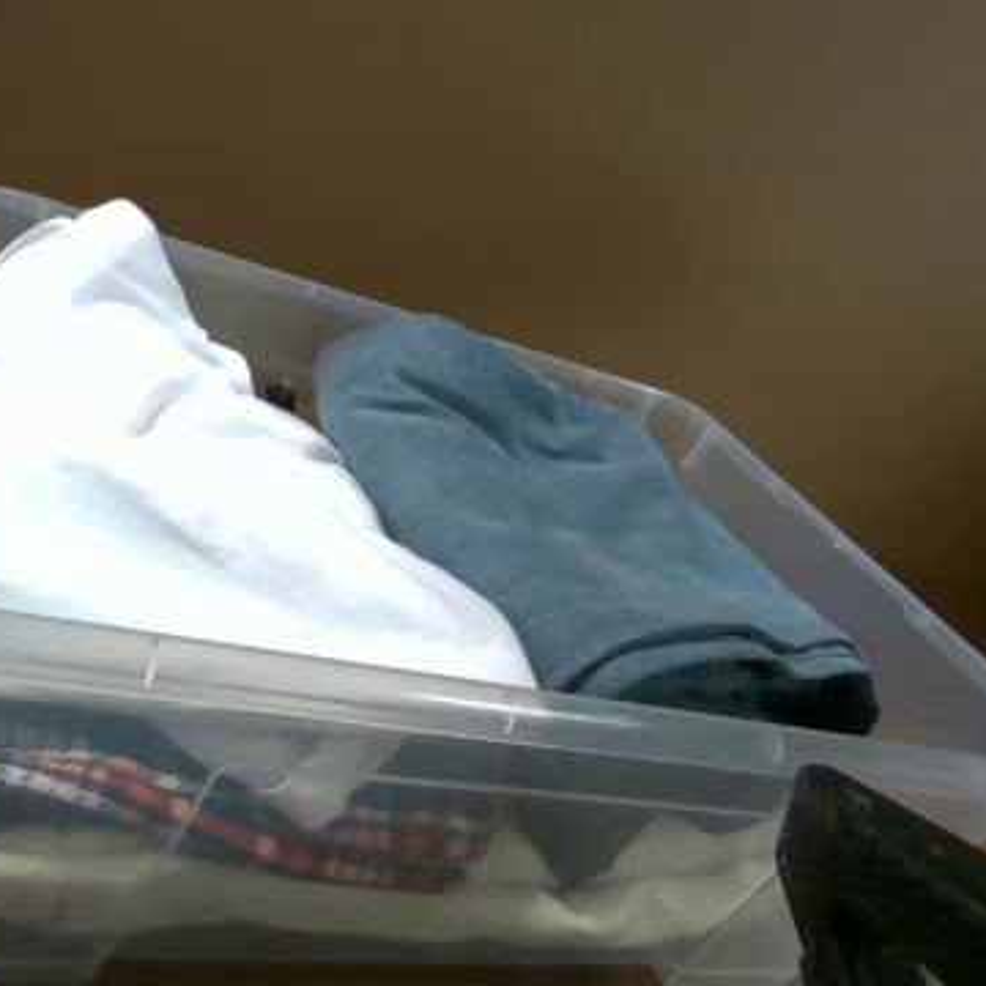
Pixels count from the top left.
The forward offset of the container seen at [28, 636] from the gripper's fingertips along the gripper's axis is 6.8 centimetres.
To line the gripper up with the white cloth seen at [110, 469], it needs to move 6.6 centimetres to the left.
Counting only the direction the gripper points, the white cloth seen at [110, 469] is ahead of the jaw tips by 14.1 centimetres.
The folded blue garment seen at [560, 521] lies to the gripper's right.
Centering the tool tip on the container seen at [28, 636] calls for a sideways translation of 6.3 centimetres to the left.
